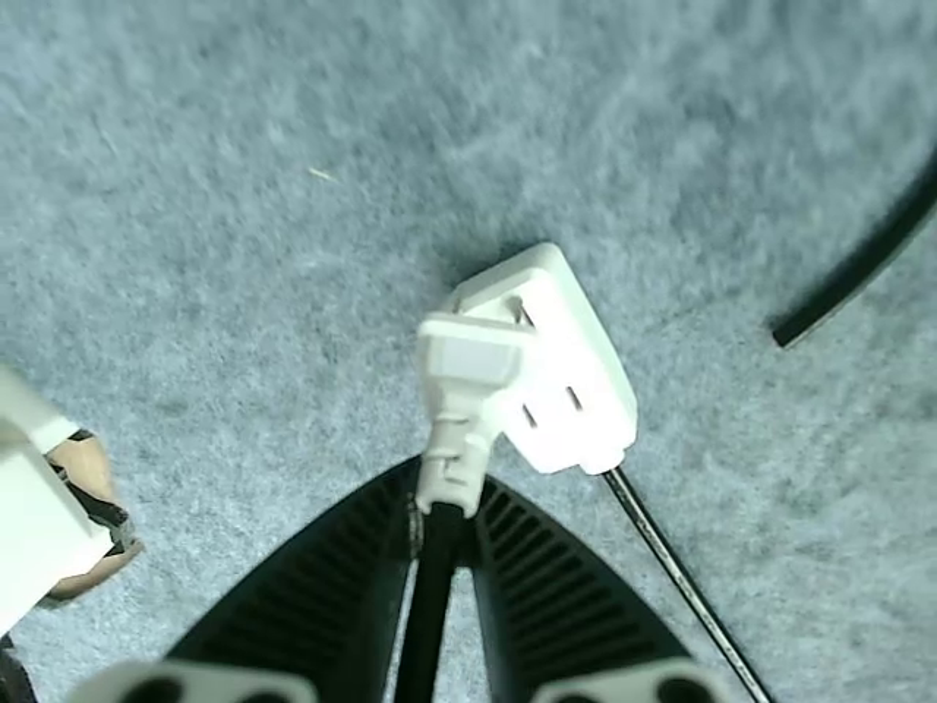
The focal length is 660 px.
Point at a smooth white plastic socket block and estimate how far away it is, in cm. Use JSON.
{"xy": [574, 413], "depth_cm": 14.9}
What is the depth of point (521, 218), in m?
0.149
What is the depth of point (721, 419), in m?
0.162
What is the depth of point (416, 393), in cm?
18.0
